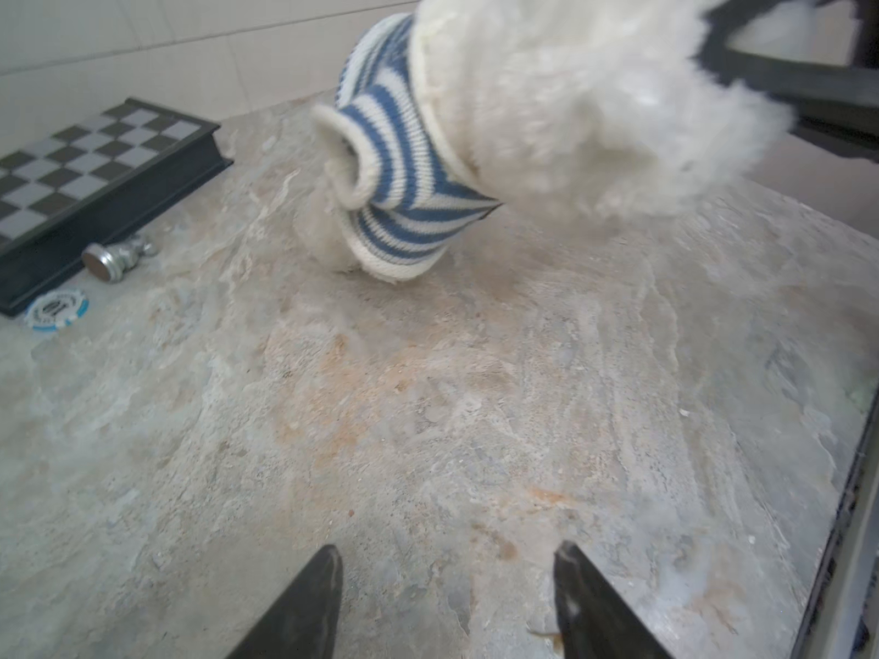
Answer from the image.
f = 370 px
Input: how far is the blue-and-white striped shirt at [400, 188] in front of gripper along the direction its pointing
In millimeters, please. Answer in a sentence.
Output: For the fingertips to be even with the blue-and-white striped shirt at [400, 188], the arm must advance 123 mm.
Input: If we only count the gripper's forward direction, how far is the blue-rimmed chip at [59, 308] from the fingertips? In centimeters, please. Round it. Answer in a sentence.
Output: The remaining forward travel before the fingers are even with the blue-rimmed chip at [59, 308] is 22 cm.
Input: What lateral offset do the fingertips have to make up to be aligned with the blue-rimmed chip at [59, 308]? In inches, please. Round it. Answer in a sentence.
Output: The left/right gap between the gripper fingers and the blue-rimmed chip at [59, 308] measures 12 in left.
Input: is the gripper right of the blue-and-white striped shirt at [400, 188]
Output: Yep.
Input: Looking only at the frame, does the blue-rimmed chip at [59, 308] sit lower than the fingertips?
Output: Nope.
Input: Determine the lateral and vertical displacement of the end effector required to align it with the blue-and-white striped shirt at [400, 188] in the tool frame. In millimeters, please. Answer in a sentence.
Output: In the tool frame, pointing the fingers straight at the blue-and-white striped shirt at [400, 188] calls for a shift of 19 mm left and 74 mm up.
